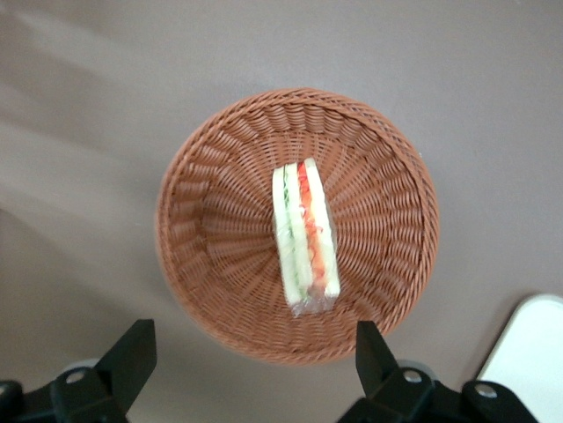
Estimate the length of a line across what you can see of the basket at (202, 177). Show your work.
Real size ≈ 29.1 cm
Edges: (175, 293), (420, 157)
Size in the image = sqrt((420 - 175)^2 + (293 - 157)^2) = 280 px
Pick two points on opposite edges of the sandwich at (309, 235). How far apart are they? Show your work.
Real size ≈ 5.1 cm
Edges: (276, 240), (332, 232)
Size in the image = sqrt((332 - 276)^2 + (240 - 232)^2) = 57 px
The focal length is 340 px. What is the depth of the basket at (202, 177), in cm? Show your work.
Distance = focal length * real size / size in the image = 340 * 29.1 / 280 = 35.3 cm
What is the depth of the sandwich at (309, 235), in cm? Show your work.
Distance = focal length * real size / size in the image = 340 * 5.1 / 57 = 30.4 cm
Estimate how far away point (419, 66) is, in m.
0.369
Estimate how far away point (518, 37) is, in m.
0.361
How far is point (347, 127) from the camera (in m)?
0.347
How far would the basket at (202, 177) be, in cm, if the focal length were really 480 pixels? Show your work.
Distance = focal length * real size / size in the image = 480 * 29.1 / 280 = 49.9 cm
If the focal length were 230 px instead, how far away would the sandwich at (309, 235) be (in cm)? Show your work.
Distance = focal length * real size / size in the image = 230 * 5.1 / 57 = 20.6 cm
